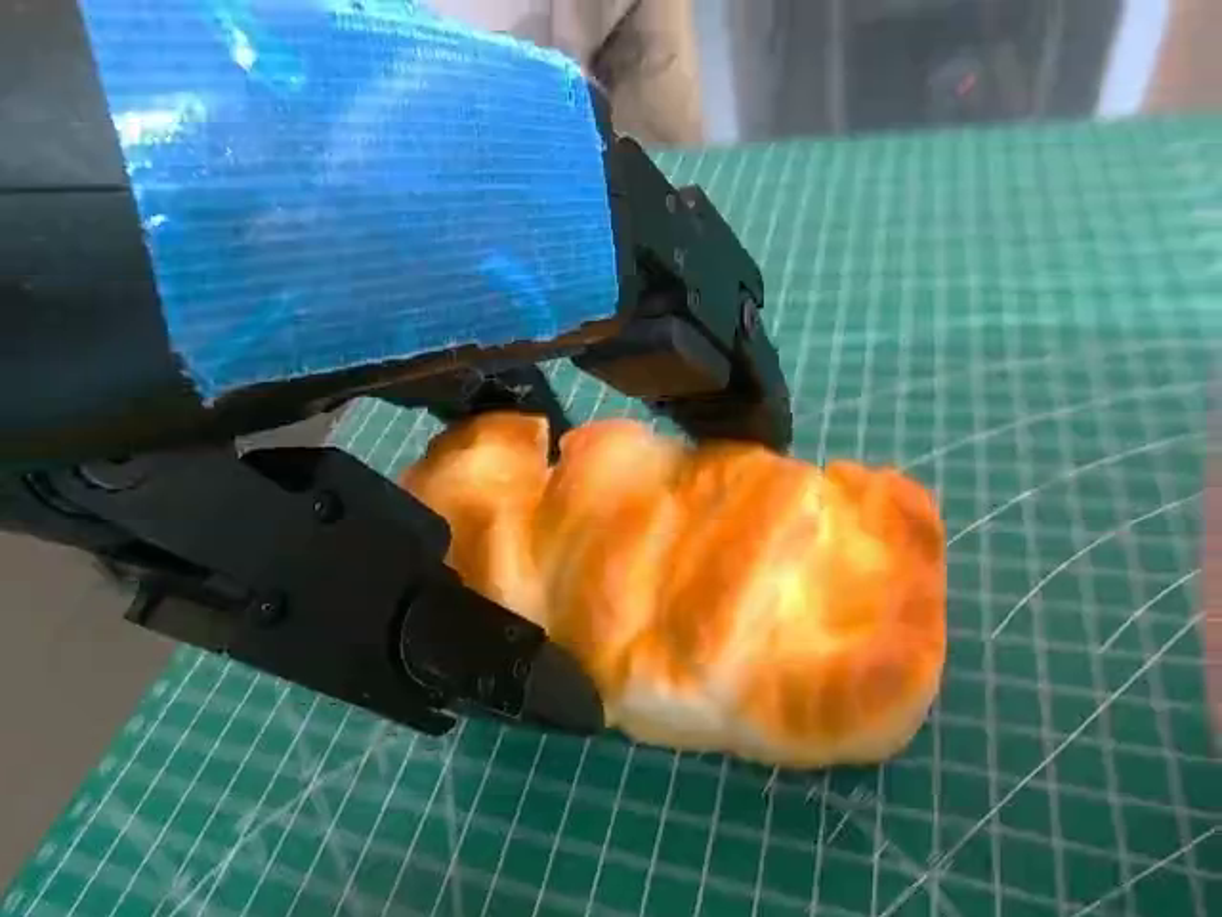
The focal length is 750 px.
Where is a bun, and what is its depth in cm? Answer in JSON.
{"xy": [749, 597], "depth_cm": 12.4}
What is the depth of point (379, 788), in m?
0.157
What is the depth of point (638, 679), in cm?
12.6
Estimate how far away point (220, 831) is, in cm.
15.7
